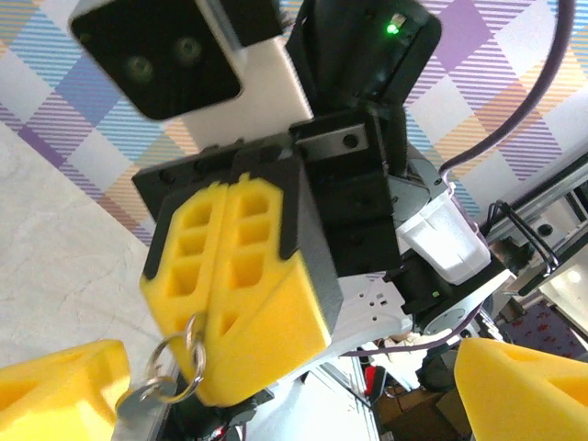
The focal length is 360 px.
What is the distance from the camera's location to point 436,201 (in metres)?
0.284

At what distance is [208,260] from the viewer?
0.343ft

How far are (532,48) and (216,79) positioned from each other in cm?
69.1

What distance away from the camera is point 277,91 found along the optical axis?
14.0 centimetres

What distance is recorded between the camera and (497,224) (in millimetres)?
677

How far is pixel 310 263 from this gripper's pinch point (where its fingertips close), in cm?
2.6

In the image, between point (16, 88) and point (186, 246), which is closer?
point (186, 246)

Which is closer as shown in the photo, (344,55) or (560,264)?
(344,55)

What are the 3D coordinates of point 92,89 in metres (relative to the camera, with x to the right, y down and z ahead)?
(-0.345, -0.232, 0.626)

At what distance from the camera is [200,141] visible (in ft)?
0.510

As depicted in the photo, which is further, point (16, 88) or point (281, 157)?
point (16, 88)

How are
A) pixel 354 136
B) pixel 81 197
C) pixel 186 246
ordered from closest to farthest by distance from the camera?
pixel 186 246 < pixel 354 136 < pixel 81 197

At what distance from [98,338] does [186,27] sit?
0.471 metres

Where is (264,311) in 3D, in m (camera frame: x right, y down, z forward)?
(-0.006, 0.022, 0.090)

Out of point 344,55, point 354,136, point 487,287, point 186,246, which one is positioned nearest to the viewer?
point 186,246

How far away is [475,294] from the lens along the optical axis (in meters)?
0.389

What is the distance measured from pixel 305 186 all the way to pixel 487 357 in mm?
68

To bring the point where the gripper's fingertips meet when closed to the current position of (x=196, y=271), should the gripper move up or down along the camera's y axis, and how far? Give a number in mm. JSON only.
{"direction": "up", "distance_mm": 21}

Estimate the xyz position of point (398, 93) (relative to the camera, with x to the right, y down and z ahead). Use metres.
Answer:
(0.063, -0.073, 0.205)

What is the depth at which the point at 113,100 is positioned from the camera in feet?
2.079

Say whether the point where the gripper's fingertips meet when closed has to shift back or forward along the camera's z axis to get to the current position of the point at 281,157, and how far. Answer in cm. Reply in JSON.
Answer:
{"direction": "forward", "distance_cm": 3.2}

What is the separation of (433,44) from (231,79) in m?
0.132

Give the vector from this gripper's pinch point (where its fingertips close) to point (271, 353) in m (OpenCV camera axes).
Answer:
(-0.005, -0.001, 0.000)

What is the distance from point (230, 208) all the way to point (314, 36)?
4.86 inches

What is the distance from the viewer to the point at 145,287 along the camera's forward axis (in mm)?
106

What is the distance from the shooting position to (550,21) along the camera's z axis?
0.583 metres

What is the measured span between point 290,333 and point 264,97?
9.1 centimetres
